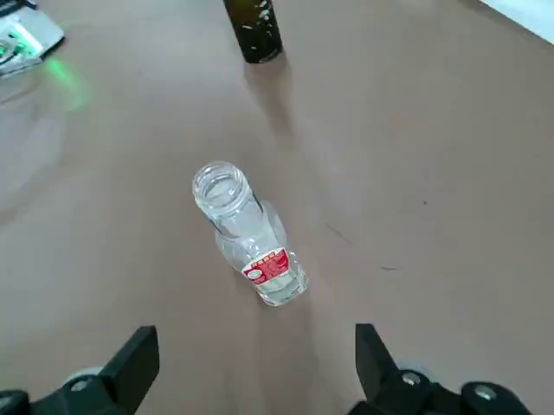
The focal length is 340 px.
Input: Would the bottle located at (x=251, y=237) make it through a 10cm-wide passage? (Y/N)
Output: Y
